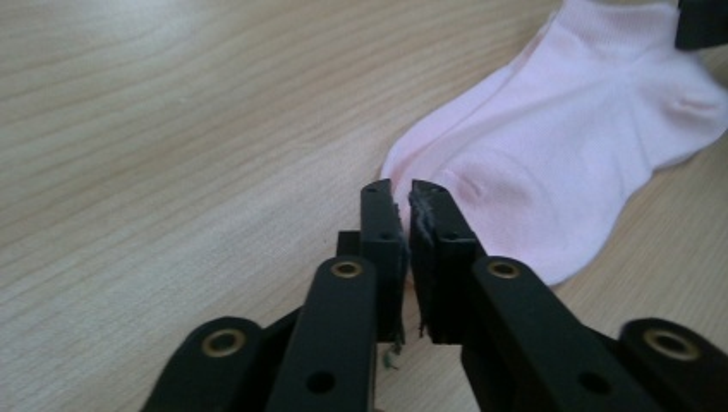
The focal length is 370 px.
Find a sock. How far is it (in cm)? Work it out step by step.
Location: (608, 107)
Edges: (508, 75), (620, 210)
Size in the image = √((620 - 508)² + (210 - 75)²) = 175 px
Real size ≈ 7.4 cm
Distance from the camera = focal length × real size / size in the image = 370 × 7.4 / 175 = 15.6 cm
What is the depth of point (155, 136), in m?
0.123
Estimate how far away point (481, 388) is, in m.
0.070
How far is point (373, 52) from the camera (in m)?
0.164
